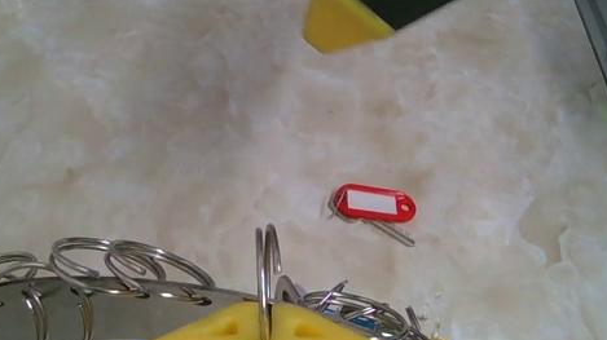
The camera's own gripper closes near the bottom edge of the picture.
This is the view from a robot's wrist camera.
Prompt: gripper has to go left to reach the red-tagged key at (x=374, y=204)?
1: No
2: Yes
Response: 1: No

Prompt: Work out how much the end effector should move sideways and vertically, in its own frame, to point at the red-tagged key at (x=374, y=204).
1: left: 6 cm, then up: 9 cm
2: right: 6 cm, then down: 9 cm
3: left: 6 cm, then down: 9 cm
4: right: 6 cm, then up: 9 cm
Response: 2: right: 6 cm, then down: 9 cm

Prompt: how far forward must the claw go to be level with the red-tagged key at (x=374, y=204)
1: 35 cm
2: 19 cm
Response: 2: 19 cm

